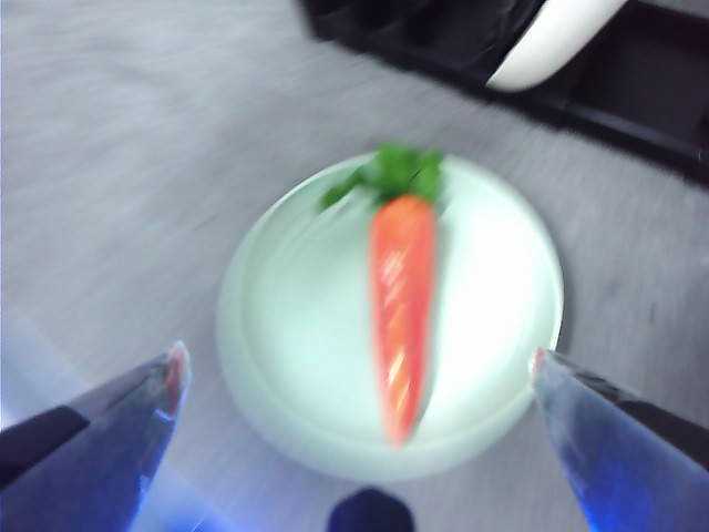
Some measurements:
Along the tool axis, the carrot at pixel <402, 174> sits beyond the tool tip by 0.199 meters.
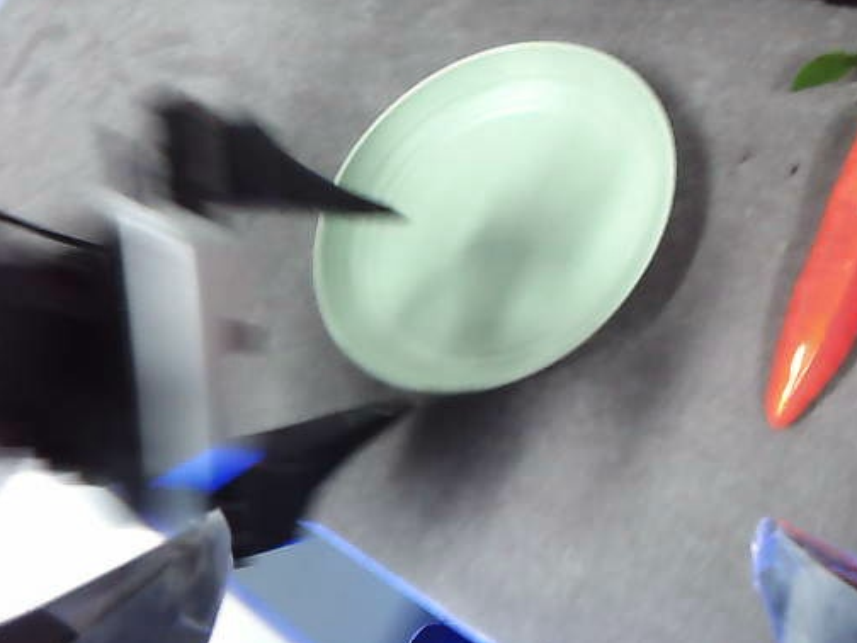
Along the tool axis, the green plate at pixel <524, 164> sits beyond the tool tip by 0.321 meters.
